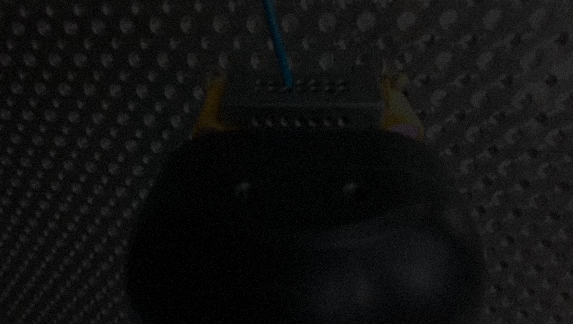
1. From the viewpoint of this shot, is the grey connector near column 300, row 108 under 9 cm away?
No
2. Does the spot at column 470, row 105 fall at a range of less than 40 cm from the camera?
Yes
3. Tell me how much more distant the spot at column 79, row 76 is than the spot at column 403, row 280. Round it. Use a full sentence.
From the camera, the spot at column 79, row 76 is more distant than the spot at column 403, row 280 by 20 cm.
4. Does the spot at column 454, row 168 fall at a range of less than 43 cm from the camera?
Yes
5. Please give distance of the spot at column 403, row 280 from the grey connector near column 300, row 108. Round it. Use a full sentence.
A straight line from the spot at column 403, row 280 to the grey connector near column 300, row 108 would be 6 cm long.
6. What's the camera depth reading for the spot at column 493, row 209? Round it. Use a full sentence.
The distance from the camera to the spot at column 493, row 209 is 24 cm.
